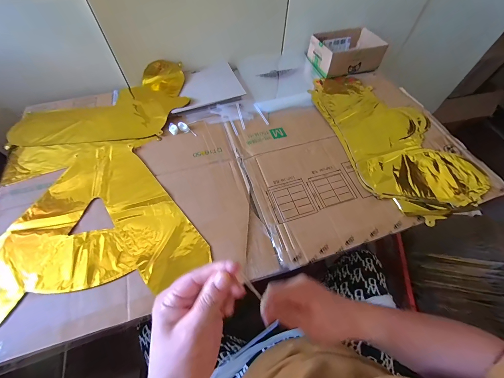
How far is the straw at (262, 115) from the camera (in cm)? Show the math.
Opposite edges: (254, 103), (268, 125)
Actual size ≈ 6.5 cm
Size in pixels = √((268 - 254)² + (125 - 103)²) = 26 px
Focal length ≈ 230 px
Depth = focal length × actual size / size in pixels = 230 × 6.5 / 26 = 57.5 cm
